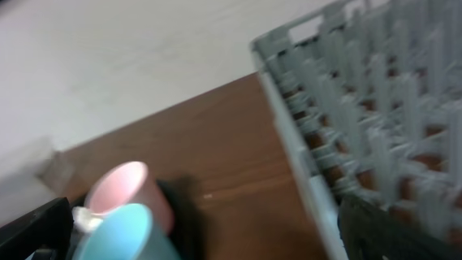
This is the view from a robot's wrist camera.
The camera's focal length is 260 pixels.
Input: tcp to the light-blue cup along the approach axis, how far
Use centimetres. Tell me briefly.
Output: Approx. 12.6 cm.
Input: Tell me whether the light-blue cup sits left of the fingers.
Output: yep
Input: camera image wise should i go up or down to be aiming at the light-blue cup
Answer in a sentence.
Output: It has to go down to point at the light-blue cup.
